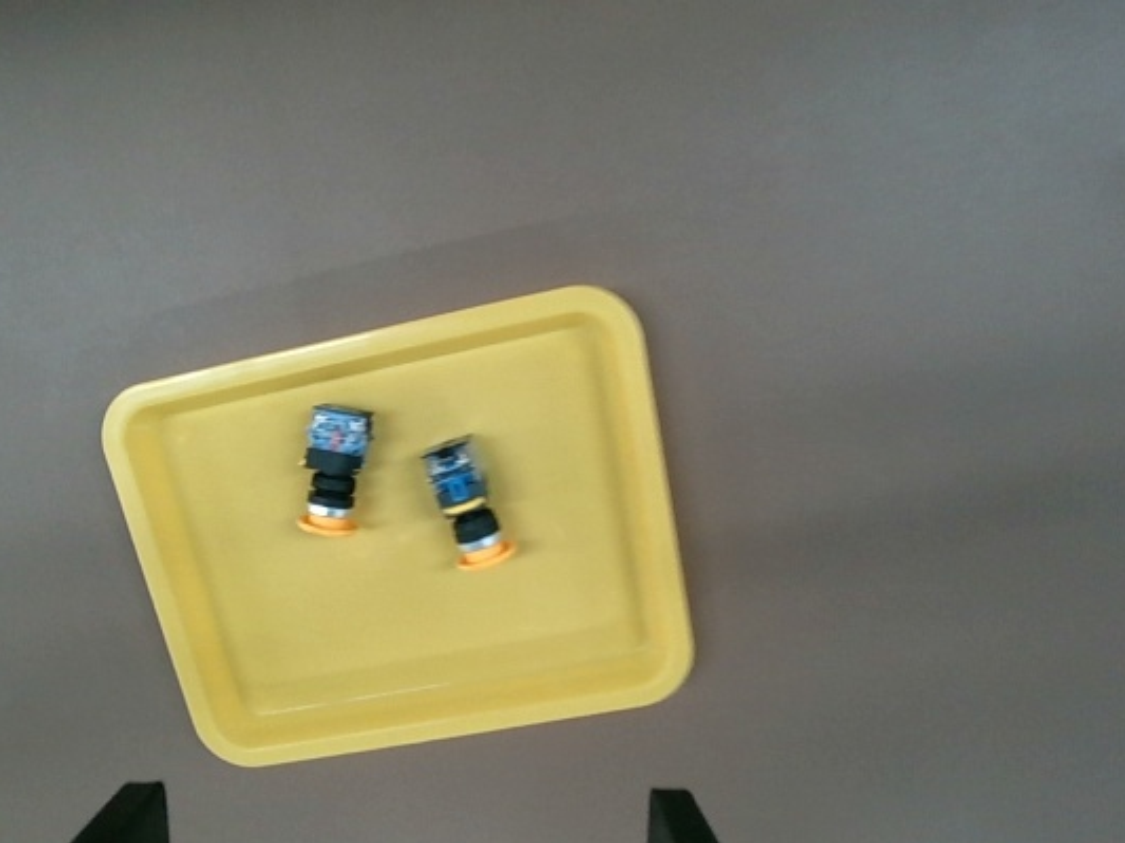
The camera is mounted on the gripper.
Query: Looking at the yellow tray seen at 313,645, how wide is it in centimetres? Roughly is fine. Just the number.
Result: 33
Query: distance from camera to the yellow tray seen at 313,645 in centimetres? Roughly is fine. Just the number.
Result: 56
